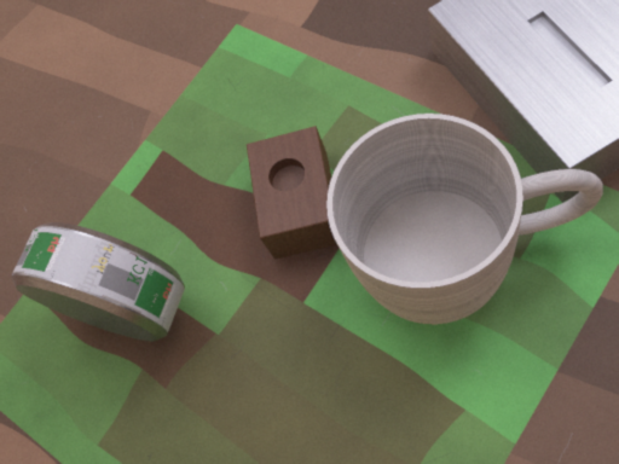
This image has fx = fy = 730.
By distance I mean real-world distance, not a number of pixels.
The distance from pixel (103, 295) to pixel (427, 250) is 0.171 metres.
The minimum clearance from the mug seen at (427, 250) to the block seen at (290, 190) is 0.007 metres.
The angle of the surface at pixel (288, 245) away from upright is 0 degrees.
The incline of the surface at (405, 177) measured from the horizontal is 84 degrees.
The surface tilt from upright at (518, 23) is 90 degrees.
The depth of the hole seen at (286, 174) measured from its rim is 0.009 metres.
